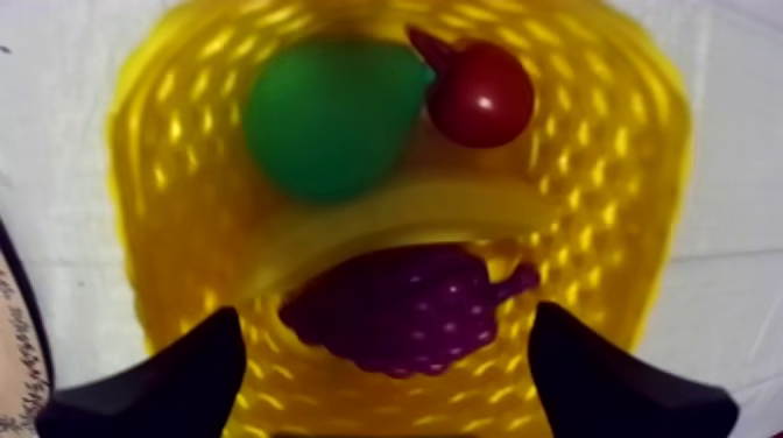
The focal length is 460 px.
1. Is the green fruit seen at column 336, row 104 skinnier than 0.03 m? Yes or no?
no
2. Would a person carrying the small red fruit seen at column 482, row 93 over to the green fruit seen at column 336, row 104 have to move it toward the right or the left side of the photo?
left
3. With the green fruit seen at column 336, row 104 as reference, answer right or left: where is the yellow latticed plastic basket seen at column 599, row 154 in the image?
right
